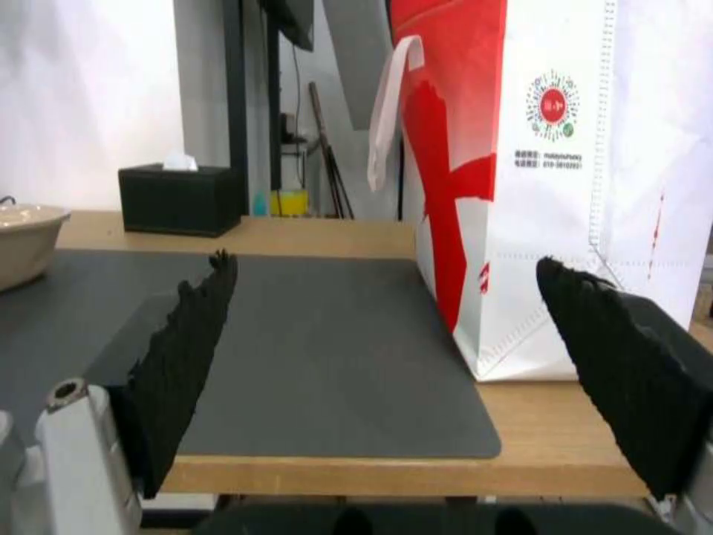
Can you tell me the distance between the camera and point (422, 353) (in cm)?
40.1

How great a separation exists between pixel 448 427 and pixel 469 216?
145 mm

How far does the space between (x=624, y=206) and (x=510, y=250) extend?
0.103 meters

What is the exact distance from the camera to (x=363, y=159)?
9.881 ft

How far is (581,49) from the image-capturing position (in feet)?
1.010

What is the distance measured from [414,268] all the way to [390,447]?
0.342 metres

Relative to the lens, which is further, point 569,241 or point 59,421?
point 569,241

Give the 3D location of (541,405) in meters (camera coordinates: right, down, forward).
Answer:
(0.172, 0.098, 0.340)

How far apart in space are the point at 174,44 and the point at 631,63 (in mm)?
863

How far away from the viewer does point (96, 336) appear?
0.395 m

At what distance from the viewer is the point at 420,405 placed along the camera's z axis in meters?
0.334

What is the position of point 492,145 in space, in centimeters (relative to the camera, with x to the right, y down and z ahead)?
(11.9, -8.0, 32.0)

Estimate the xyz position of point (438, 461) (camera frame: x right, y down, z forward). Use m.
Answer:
(0.063, 0.117, 0.288)

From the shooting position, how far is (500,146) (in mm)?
318

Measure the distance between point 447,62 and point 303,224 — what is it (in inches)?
21.31

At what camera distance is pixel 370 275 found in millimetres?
579

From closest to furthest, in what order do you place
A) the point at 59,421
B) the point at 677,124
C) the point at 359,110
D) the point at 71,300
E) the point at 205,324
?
the point at 59,421, the point at 205,324, the point at 677,124, the point at 71,300, the point at 359,110

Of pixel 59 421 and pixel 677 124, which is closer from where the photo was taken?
pixel 59 421

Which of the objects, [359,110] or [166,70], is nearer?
[166,70]

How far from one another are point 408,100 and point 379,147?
2.00 inches

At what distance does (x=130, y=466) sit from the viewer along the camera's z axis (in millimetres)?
77

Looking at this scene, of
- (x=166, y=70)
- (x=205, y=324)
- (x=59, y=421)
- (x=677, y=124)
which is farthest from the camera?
(x=166, y=70)

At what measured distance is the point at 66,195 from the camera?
882 millimetres
